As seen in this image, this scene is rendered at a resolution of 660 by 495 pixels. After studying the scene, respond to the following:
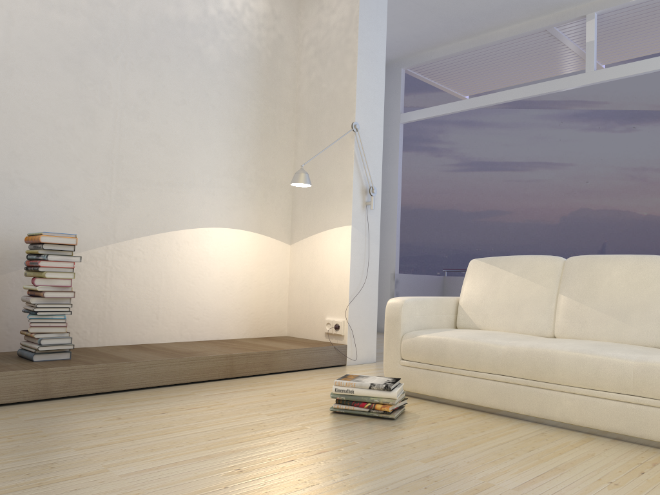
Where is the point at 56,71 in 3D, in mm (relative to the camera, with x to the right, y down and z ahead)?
(-1713, -1103, 3578)

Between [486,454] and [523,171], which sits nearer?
[486,454]

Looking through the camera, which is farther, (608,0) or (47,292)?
(608,0)

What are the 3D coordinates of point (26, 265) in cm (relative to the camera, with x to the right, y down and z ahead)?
(-171, 10, 322)

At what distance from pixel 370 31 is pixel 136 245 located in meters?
2.51

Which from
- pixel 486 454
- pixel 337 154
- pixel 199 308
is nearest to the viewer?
pixel 486 454

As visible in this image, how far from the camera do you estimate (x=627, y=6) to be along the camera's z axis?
570 centimetres

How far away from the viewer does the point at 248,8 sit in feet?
15.3

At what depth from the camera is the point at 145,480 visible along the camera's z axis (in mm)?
1805

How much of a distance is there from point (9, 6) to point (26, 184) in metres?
1.06

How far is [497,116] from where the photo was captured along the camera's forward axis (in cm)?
1076

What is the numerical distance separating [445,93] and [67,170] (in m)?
9.00

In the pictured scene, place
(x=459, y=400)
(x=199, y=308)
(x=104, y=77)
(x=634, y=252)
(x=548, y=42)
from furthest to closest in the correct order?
(x=634, y=252) > (x=548, y=42) > (x=199, y=308) > (x=104, y=77) > (x=459, y=400)

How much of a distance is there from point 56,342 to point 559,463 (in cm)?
256

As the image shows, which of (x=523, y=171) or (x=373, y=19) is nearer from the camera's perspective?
(x=373, y=19)

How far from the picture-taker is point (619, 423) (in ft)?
8.17

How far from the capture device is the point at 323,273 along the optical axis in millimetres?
4640

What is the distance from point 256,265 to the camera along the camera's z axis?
15.3ft

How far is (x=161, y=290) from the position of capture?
13.4 ft

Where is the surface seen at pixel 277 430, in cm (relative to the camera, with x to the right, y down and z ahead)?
(-23, 79, 245)

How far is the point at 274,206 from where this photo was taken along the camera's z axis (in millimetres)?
4824

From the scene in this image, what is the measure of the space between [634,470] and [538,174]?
30.3 ft

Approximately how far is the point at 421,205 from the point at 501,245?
64.7 inches
